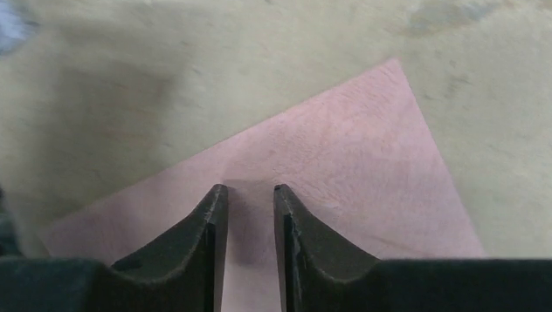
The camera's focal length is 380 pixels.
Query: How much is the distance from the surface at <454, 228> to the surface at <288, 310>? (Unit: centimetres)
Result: 8.7 centimetres
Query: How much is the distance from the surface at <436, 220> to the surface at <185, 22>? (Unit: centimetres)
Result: 12.6 centimetres
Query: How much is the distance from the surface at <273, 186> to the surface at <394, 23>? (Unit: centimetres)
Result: 7.7 centimetres
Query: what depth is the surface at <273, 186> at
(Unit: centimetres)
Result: 15.3 centimetres
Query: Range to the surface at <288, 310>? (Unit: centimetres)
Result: 10.5 centimetres
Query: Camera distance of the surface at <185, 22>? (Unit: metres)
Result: 0.142 metres
